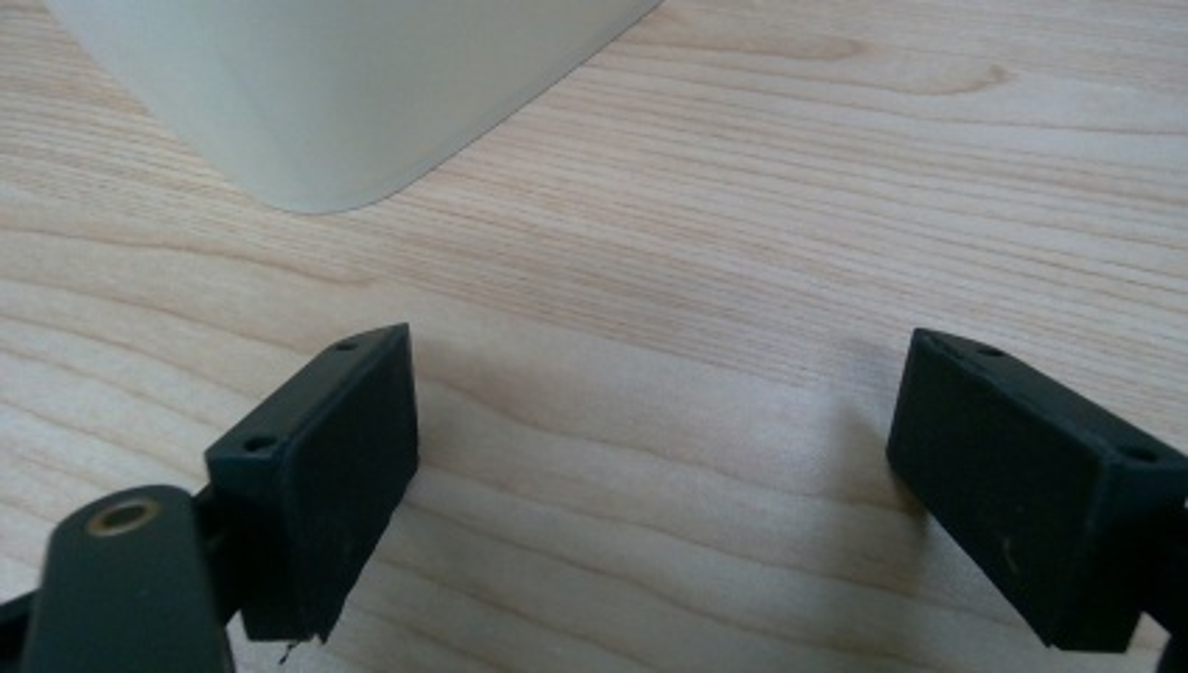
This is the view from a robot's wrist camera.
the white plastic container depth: 10.1 cm
